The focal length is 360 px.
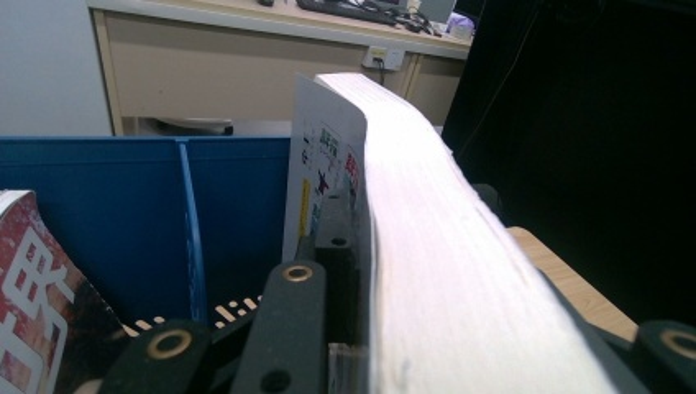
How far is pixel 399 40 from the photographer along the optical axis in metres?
1.47

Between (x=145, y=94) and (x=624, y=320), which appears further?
(x=145, y=94)

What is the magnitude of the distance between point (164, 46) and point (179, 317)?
1189 mm

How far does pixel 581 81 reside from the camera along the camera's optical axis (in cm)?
130.5

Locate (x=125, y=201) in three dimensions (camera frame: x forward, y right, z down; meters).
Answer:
(0.183, -0.116, 0.002)

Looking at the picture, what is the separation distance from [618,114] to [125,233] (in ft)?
4.80

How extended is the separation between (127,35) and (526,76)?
56.08 inches

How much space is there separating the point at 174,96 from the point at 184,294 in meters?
1.24

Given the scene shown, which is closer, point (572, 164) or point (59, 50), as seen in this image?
point (59, 50)

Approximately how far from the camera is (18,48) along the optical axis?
1017 mm

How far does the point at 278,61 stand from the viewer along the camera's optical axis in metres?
1.34

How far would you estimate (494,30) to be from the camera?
1309mm

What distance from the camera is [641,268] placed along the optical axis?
112.3cm

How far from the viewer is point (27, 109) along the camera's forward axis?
43.70 inches

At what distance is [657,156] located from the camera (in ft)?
3.53

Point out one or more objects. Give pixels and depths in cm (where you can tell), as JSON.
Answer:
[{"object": "box divider", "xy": [192, 224], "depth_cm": 13.2}, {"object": "page block", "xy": [460, 271]}]

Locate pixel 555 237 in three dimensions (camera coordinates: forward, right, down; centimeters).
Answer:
(142.4, 83.1, 16.1)

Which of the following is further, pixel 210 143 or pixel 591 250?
pixel 591 250
